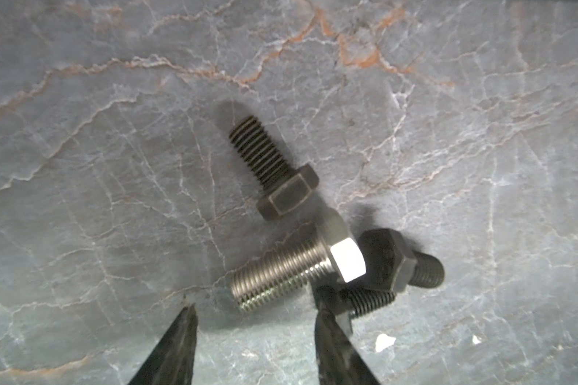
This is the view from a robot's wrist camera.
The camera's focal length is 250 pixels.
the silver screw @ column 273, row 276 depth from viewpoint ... 4 in.
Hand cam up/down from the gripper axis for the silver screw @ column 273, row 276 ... Up.
